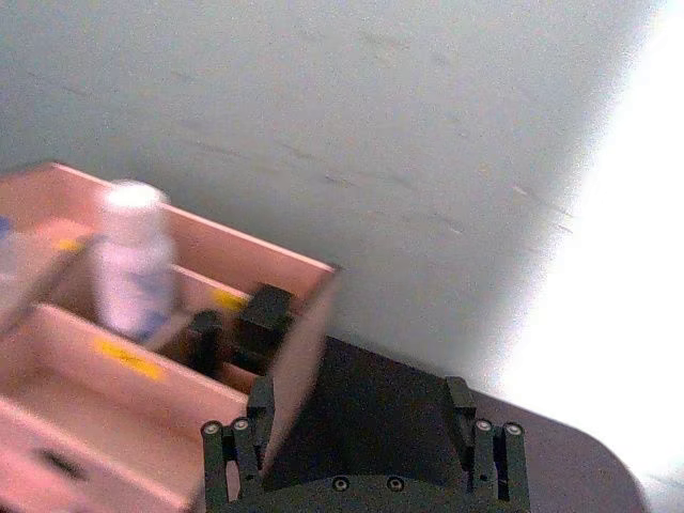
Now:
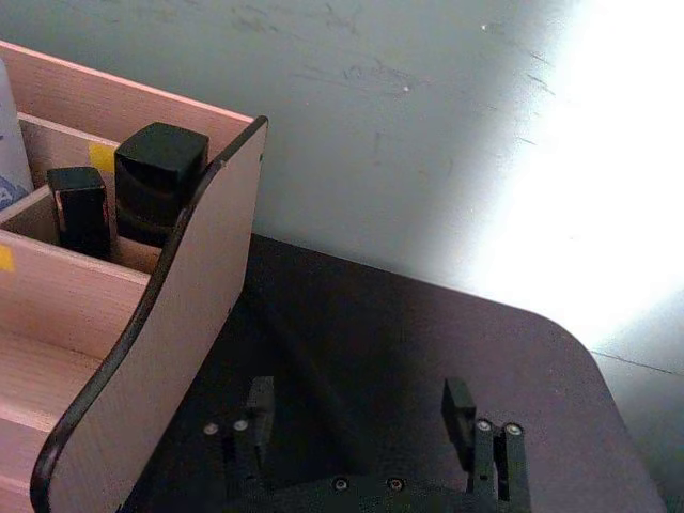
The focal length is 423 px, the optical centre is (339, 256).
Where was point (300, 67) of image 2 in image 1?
[370, 213]
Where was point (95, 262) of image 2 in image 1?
[215, 384]
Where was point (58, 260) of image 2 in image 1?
[192, 380]
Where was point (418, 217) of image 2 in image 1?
[468, 332]
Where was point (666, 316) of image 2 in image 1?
out of view
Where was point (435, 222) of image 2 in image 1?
[484, 338]
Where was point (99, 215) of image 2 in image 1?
[218, 345]
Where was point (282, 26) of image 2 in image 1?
[356, 184]
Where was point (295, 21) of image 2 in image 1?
[366, 182]
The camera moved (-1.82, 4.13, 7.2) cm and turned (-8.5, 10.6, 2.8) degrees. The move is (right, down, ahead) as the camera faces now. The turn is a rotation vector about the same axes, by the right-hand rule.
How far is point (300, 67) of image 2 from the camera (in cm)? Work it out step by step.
Same point in image 1: (370, 213)
Lens distortion: small
Corrected for the turn = (370, 213) rotated by (8.5, -10.6, -2.8) degrees = (287, 148)
Shift in y = 148 - 67 = 81 px
Pixels from centre = 148 - 256 = -108 px
Depth = (focal length * move down - pixels from centre * move ahead) / shift = (423 * 4.13 - (-108) * 7.2) / 81 = (1746.99 - (-777.6)) / 81 = 2524.59 / 81 = 31.2 cm
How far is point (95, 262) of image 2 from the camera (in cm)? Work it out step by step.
Same point in image 1: (215, 384)
Lens distortion: small
Corrected for the turn = (215, 384) rotated by (8.5, -10.6, -2.8) degrees = (136, 333)
Shift in y = 333 - 262 = 71 px
Pixels from centre = 333 - 256 = 77 px
Depth = (focal length * move down - pixels from centre * move ahead) / shift = (423 * 4.13 - 77 * 7.2) / 71 = (1746.99 - 554.4) / 71 = 1192.59 / 71 = 16.8 cm
